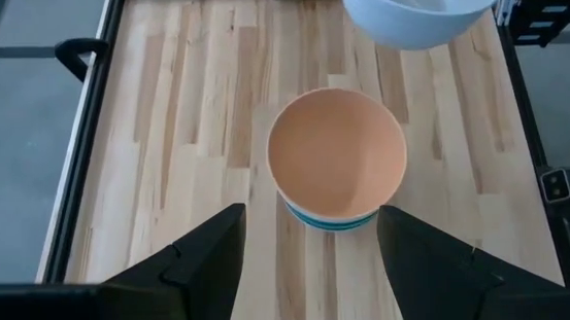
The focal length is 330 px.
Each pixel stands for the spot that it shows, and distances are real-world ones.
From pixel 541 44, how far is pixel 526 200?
20.64 inches

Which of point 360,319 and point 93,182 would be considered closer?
point 360,319

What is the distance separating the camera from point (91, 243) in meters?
0.521

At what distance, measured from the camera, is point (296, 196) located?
0.367m

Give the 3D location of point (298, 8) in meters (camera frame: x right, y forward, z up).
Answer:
(0.027, 0.669, 0.303)

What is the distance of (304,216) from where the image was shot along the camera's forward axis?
0.366 metres

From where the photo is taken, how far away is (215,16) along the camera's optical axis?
0.672 meters

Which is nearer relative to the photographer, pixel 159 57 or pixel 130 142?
pixel 130 142

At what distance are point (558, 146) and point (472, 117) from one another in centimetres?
125.0

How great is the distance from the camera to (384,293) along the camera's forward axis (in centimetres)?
47.2

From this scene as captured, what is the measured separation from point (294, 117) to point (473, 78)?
0.398 m

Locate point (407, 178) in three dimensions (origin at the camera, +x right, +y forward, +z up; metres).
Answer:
(0.196, 0.531, -0.030)

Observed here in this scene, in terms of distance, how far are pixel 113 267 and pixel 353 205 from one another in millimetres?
380

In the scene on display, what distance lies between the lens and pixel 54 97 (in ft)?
5.522

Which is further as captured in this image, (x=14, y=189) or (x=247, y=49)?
(x=14, y=189)

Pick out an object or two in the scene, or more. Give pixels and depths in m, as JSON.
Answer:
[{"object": "peach bowl", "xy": [337, 154], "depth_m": 0.392}]

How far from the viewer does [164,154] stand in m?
0.569

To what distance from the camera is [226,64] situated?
0.629 m
